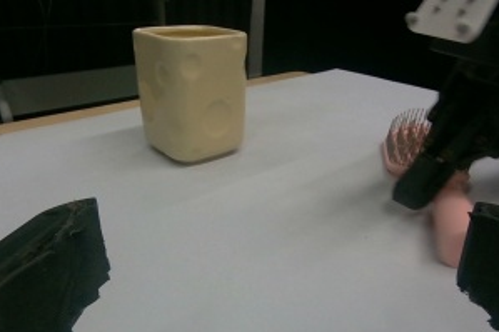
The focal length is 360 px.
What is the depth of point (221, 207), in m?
0.275
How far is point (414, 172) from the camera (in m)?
0.256
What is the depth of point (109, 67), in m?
1.745
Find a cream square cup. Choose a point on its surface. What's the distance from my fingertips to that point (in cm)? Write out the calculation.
Where the fingertips would meet: at (279, 221), depth ≈ 11.2 cm
Cream square cup: at (189, 55), depth ≈ 28.4 cm
Ahead = object depth - fingertip depth = 28.4 - 11.2 = 17.2 cm
Right of the fingertips ≈ -5.5 cm
Down from the fingertips ≈ -12.0 cm
Straight-line distance = √(ahead² + right² + down²) = √(17.2² + (-5.5)² + (-12.0)²) = 21.7 cm
